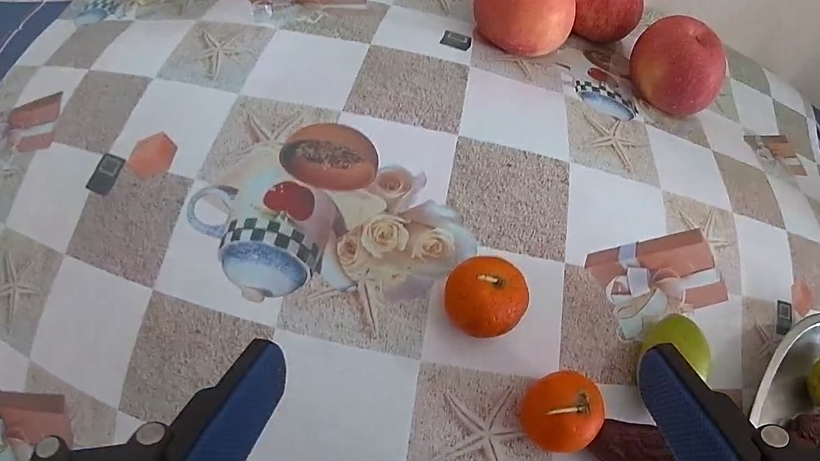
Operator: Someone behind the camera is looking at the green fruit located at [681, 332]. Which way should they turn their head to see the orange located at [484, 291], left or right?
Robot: left
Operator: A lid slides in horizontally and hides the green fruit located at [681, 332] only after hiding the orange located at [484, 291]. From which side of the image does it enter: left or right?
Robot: left
